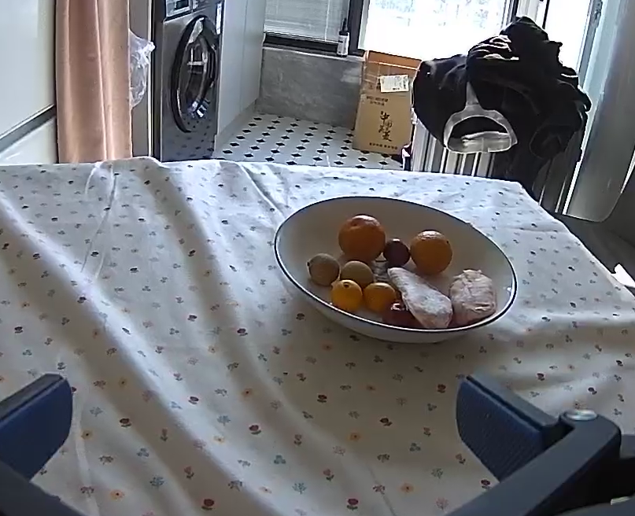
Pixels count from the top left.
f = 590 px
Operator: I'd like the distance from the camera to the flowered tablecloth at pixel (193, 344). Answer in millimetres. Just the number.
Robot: 419
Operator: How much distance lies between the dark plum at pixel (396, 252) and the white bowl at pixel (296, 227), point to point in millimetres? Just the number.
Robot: 92
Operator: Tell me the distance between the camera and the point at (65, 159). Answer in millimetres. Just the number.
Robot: 1306
